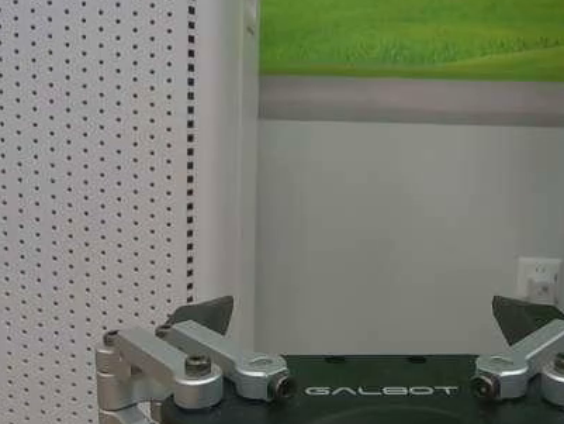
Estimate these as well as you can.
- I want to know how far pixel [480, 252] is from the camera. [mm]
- 1061 mm
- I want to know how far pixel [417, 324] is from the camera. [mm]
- 1103 mm
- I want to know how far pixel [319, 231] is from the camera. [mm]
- 1095 mm
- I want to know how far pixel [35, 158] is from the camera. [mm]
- 576 mm
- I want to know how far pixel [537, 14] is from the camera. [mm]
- 969 mm
